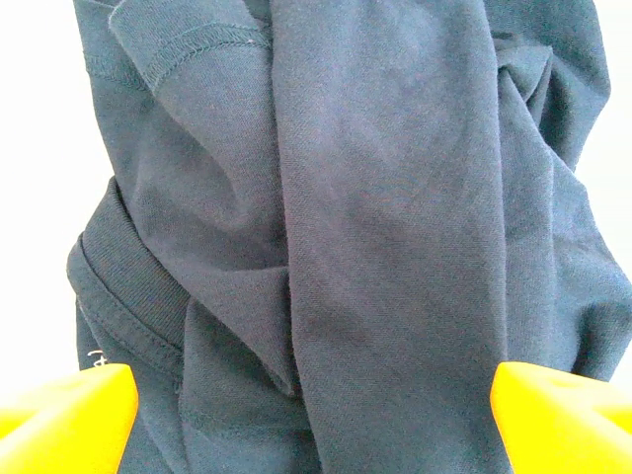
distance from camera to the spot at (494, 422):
10 cm
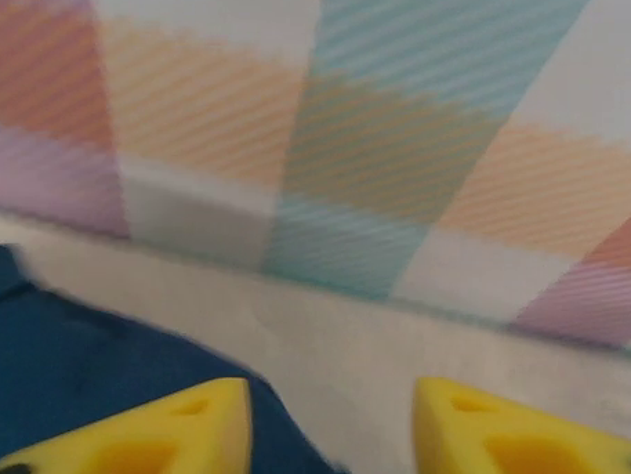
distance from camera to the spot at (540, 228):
28 cm
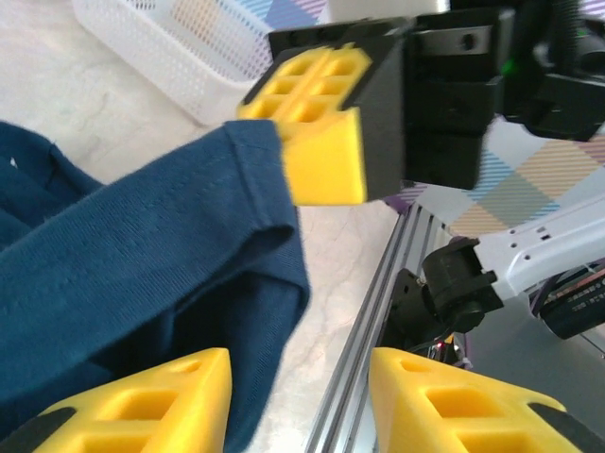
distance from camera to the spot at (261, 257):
11 cm
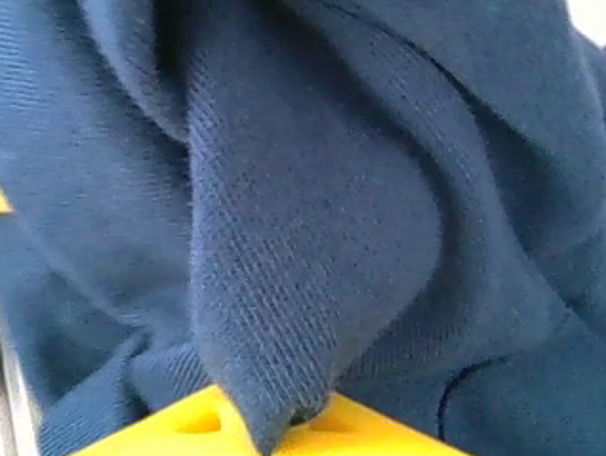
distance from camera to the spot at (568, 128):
10 cm
